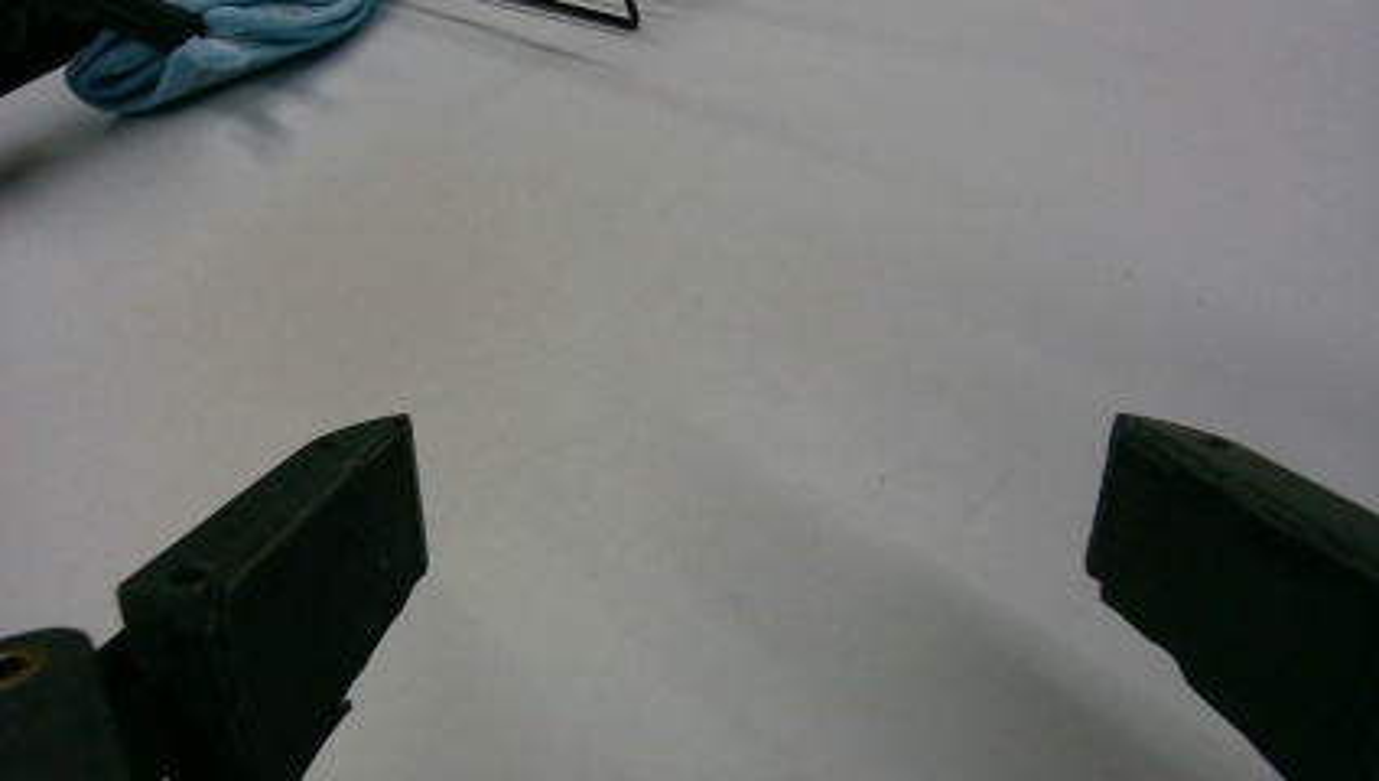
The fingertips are 4 centimeters off the tabletop.
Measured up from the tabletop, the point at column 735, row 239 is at 0 centimeters.
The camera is 14 centimeters above the tabletop.
